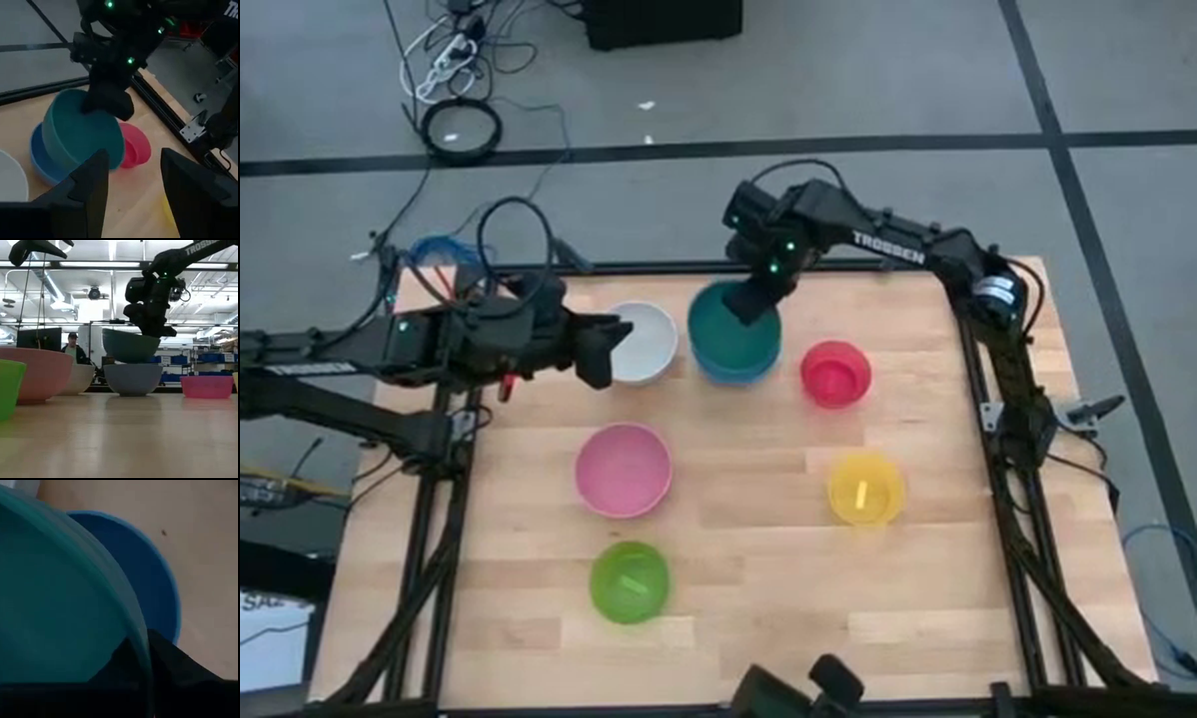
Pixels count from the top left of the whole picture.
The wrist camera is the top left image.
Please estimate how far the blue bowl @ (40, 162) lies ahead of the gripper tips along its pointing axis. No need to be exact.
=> 0.22 metres
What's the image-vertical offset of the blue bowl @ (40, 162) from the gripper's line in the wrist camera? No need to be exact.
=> down: 0.13 metres
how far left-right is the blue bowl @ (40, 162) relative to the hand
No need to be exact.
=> left: 0.14 metres
